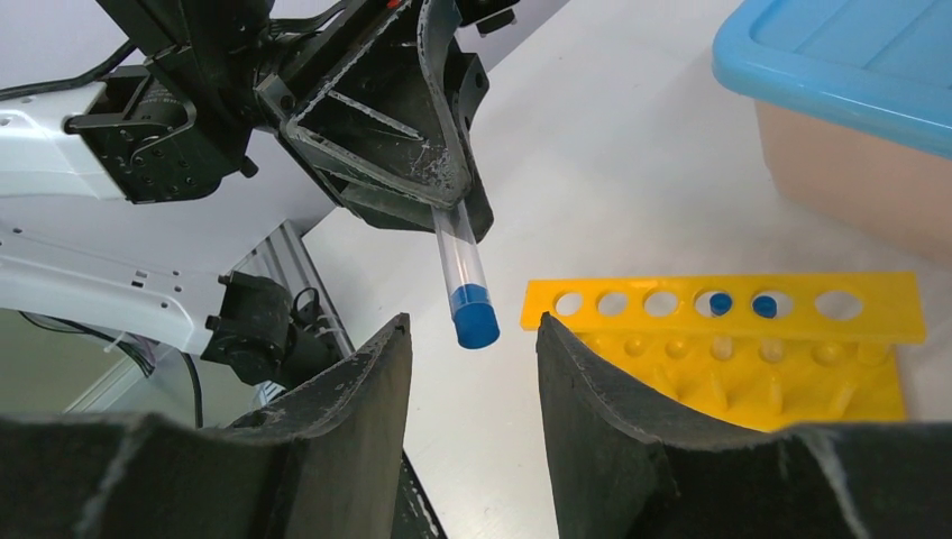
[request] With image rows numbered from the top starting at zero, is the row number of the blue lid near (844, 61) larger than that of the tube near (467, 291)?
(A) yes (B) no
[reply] (B) no
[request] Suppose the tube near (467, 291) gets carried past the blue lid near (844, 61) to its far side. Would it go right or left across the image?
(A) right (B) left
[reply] (A) right
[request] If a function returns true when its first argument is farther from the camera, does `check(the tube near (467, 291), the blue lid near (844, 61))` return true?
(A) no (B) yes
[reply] (A) no
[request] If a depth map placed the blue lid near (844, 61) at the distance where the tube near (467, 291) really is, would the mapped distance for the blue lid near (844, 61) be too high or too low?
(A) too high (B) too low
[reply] (B) too low
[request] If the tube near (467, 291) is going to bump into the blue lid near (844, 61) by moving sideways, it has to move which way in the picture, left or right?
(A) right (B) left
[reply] (A) right
